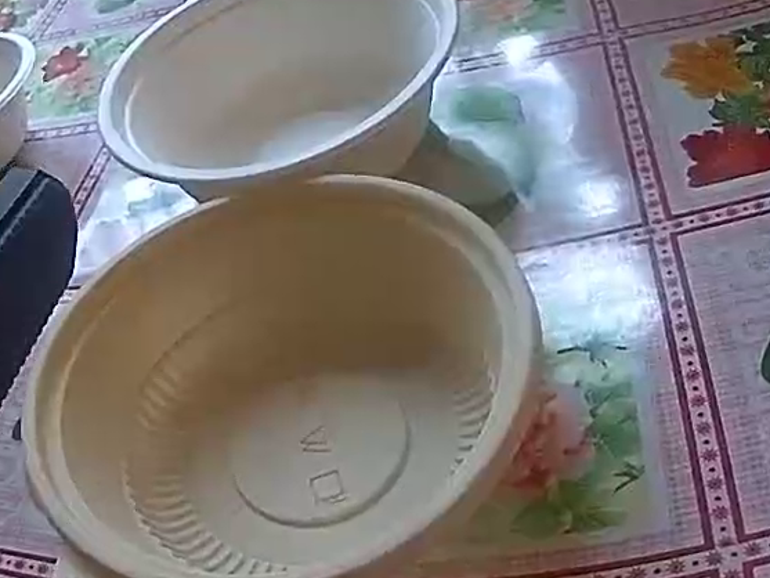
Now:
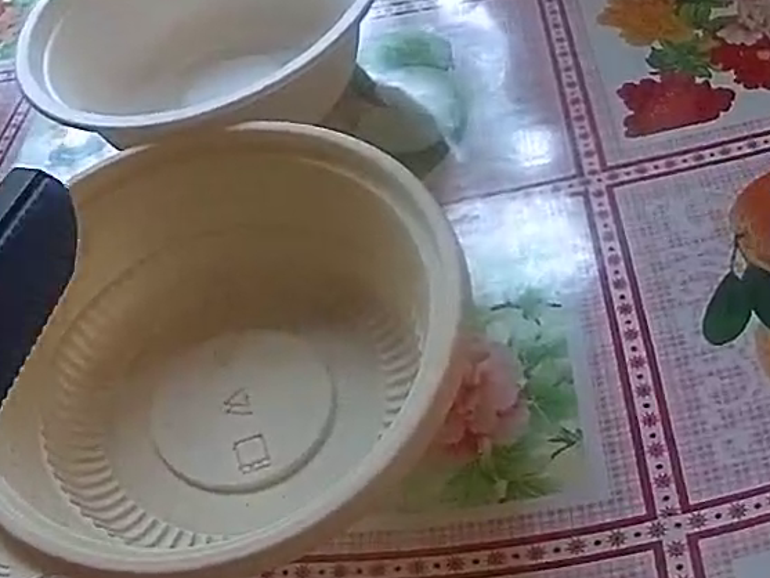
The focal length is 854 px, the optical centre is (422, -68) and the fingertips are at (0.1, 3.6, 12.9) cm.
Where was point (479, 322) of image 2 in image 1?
[547, 365]
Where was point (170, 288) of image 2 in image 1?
[251, 334]
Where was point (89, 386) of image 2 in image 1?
[171, 425]
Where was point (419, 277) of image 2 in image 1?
[491, 321]
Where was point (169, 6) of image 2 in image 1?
[246, 64]
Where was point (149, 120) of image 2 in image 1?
[229, 174]
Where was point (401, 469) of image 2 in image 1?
[471, 503]
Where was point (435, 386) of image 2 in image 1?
[505, 425]
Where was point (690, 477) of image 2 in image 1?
[747, 509]
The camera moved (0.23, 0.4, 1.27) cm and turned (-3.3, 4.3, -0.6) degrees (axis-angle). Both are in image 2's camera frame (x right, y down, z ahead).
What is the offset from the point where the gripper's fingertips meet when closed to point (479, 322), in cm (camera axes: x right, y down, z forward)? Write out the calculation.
Match in image 1: (547, 365)
Lens distortion: too large to triangulate
Depth by eye ≈ 22.7 cm
Right of the camera ≈ 1.6 cm
Down from the camera ≈ 11.2 cm
Offset = (right, down, depth) − fingertips = (1.6, 11.2, 22.7) − (0.1, 3.6, 12.9) = (1.5, 7.6, 9.8) cm
Would closing now pinch that exact spot? no
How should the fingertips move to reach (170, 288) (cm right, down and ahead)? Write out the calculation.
Match in image 1: (251, 334)
Lens distortion: too large to triangulate
Depth by eye ≈ 24.8 cm
Right of the camera ≈ -8.1 cm
Down from the camera ≈ 11.4 cm
Offset = (right, down, depth) − fingertips = (-8.1, 11.4, 24.8) − (0.1, 3.6, 12.9) = (-8.2, 7.8, 11.9) cm
Would closing now pinch that exact spot? no
